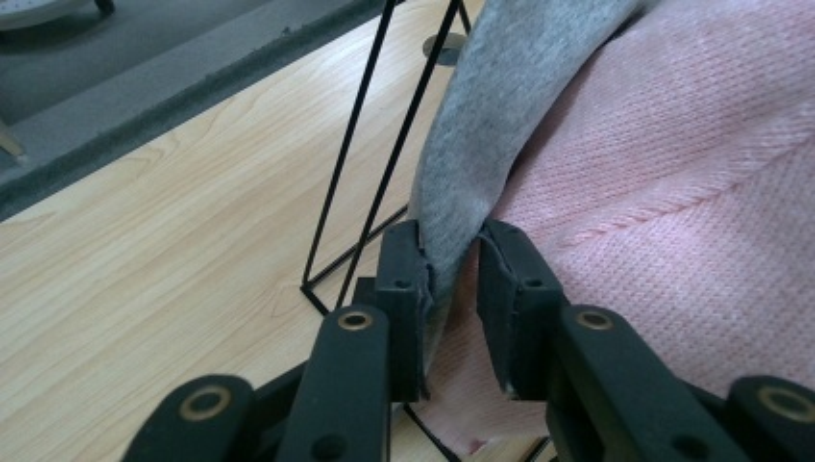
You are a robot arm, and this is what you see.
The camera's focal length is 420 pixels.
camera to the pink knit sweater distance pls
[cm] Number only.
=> 9.1
